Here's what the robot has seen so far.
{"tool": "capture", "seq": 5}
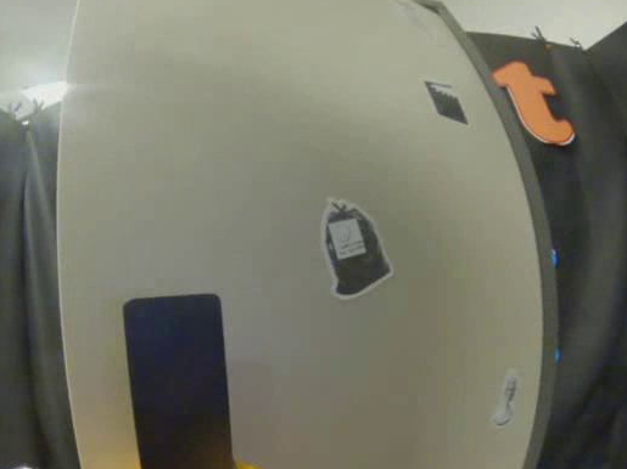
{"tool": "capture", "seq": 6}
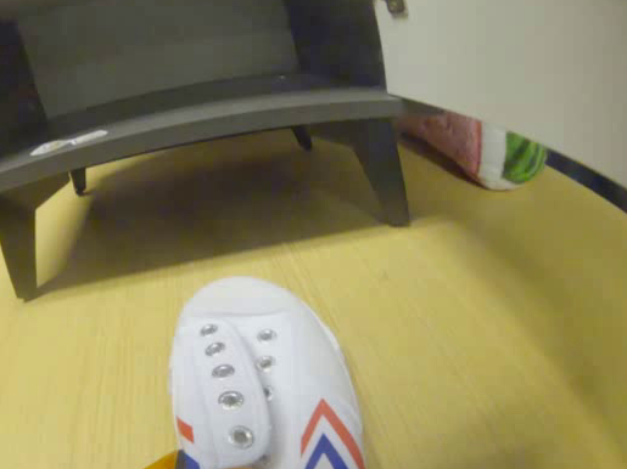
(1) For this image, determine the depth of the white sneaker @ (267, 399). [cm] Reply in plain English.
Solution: Its depth is about 14.6 cm.
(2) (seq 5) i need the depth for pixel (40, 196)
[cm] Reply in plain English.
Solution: Around 81.4 cm.
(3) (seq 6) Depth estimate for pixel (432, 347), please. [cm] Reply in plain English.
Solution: Depth: 22.5 cm.
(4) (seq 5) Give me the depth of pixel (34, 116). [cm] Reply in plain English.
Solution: Looks like 90.2 cm.
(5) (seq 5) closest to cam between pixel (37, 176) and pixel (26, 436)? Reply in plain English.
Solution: Pretty sure it's pixel (26, 436).
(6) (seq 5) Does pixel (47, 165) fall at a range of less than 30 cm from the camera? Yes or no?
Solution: no
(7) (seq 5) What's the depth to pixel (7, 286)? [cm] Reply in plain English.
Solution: Looks like 70.1 cm.
